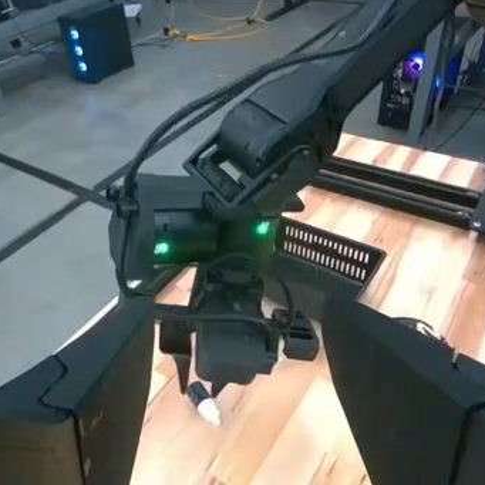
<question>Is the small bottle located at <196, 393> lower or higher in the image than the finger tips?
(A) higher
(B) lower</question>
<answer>B</answer>
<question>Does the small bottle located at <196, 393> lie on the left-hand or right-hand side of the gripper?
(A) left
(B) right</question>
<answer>A</answer>
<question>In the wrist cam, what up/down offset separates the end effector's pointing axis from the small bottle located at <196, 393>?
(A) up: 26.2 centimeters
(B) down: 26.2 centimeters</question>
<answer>B</answer>
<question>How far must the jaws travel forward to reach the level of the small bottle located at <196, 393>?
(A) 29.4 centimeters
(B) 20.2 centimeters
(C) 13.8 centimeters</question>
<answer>A</answer>
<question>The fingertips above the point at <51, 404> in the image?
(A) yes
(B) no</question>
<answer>A</answer>
